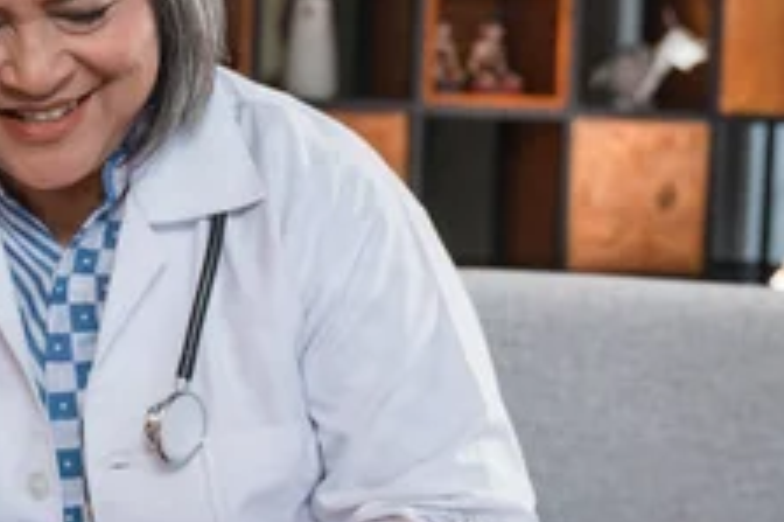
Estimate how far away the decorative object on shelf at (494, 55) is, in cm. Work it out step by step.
Edges: (492, 17), (492, 93)
Real size ≈ 16.9 cm
Apparent size = 93 - 17 = 76 px
Focal length ≈ 2090 px
Distance from the camera = focal length · real size / apparent size = 2090 · 16.9 / 76 = 464.8 cm
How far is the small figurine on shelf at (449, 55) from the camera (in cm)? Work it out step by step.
Edges: (445, 17), (444, 92)
Real size ≈ 16.8 cm
Apparent size = √((445 - 444)² + (92 - 17)²) = 75 px
Distance from the camera = focal length · real size / apparent size = 2090 · 16.8 / 75 = 468.2 cm
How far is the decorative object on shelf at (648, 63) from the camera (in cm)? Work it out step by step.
Edges: (602, 105), (691, 29)
Real size ≈ 26.9 cm
Apparent size = √((691 - 602)² + (105 - 29)²) = 117 px
Distance from the camera = focal length · real size / apparent size = 2090 · 26.9 / 117 = 480.5 cm
